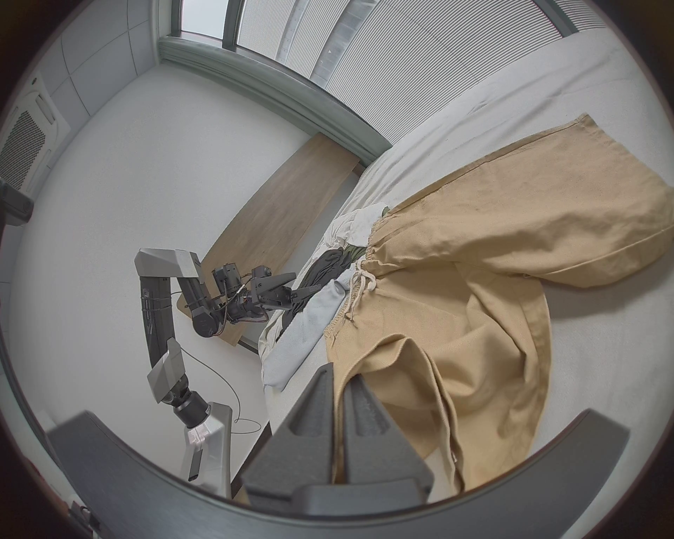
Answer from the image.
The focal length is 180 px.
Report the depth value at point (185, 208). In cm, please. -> 84.0 cm
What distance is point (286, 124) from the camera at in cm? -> 116.3 cm
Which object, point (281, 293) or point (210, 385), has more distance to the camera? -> point (210, 385)
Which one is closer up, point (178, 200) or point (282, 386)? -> point (282, 386)
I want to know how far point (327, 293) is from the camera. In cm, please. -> 45.6 cm
